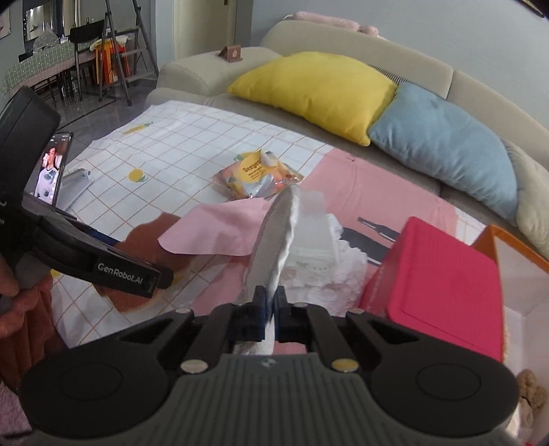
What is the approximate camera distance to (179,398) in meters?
0.04

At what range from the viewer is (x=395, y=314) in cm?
15.1

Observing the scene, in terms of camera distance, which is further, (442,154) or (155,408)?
(442,154)

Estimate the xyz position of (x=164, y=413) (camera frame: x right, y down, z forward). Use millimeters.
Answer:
(-22, 37, 39)

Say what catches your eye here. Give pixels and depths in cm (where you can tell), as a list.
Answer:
- sponge (148,240)
- red box (442,281): 17.0 cm
- slipper (270,240)
- phone (51,168)
- pink cloth (219,230): 24.0 cm
- orange-rimmed container (515,247)

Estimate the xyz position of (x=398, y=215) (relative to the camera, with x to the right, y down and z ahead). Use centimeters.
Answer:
(21.3, -2.7, 39.8)

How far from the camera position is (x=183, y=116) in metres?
0.58

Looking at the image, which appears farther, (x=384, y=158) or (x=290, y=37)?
(x=290, y=37)

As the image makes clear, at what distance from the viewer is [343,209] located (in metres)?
0.40

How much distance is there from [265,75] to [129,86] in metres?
2.21

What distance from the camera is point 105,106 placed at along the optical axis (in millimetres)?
1786

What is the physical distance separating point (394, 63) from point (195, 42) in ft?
6.95

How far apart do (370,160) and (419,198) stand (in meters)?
0.15

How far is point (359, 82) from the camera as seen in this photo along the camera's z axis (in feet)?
1.88

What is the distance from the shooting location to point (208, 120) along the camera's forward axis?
572mm

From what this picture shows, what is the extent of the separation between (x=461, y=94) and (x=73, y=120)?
2.79 metres

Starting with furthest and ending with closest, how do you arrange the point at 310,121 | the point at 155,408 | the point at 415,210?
the point at 310,121 > the point at 415,210 > the point at 155,408

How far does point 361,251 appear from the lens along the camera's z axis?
326 mm
